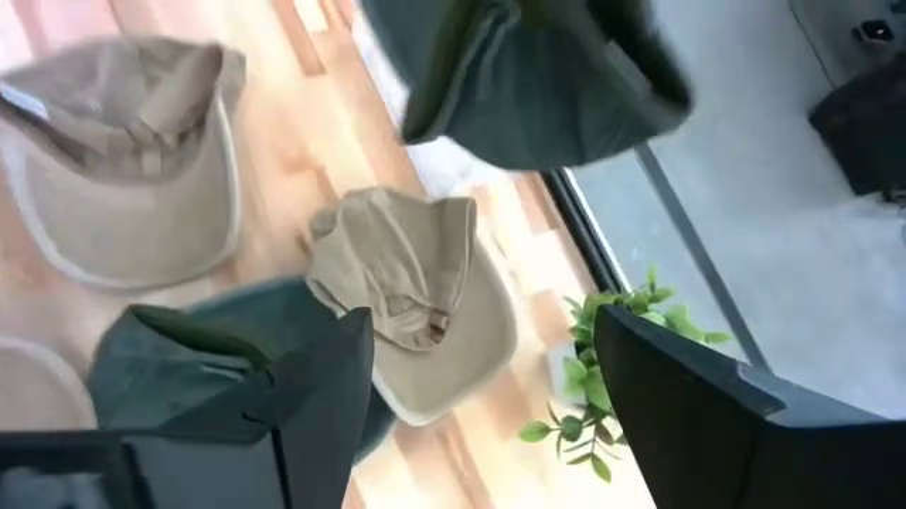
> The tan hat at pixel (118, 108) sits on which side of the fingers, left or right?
left
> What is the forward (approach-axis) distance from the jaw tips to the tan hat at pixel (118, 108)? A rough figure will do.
approximately 12 inches
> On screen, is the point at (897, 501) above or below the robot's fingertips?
below
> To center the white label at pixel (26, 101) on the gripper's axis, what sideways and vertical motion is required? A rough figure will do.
13 inches left / 2 inches up
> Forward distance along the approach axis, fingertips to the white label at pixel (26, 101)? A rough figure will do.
approximately 11 inches
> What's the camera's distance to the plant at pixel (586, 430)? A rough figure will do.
approximately 15 inches
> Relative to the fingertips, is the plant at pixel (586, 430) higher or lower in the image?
lower
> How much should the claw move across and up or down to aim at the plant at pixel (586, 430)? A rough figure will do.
4 inches right / 9 inches down
